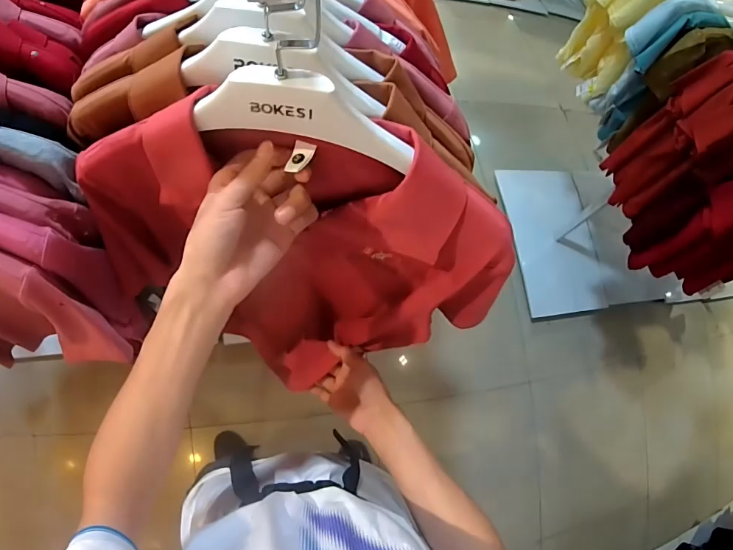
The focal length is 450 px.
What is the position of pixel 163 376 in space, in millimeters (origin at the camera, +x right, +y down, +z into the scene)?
(-155, 78, 318)

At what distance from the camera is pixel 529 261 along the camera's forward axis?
5.983 ft

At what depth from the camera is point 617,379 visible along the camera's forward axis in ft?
6.002

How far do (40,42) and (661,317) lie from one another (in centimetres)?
264.9

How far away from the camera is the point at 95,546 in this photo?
24.3cm

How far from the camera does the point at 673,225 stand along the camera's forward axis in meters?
0.977

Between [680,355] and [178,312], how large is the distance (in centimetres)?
258.5

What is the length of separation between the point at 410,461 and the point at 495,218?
0.282 m

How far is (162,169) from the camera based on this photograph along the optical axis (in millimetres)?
335

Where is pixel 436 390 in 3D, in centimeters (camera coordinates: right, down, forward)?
(30.2, 47.1, 183.5)

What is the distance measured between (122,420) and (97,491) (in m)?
0.073

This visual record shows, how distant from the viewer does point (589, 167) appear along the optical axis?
7.112 feet

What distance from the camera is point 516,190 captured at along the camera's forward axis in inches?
76.54

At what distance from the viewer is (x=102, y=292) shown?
42.3 cm

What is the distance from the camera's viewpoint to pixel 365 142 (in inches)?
11.46

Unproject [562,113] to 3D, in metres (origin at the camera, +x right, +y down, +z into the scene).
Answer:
(1.165, -0.939, 2.340)
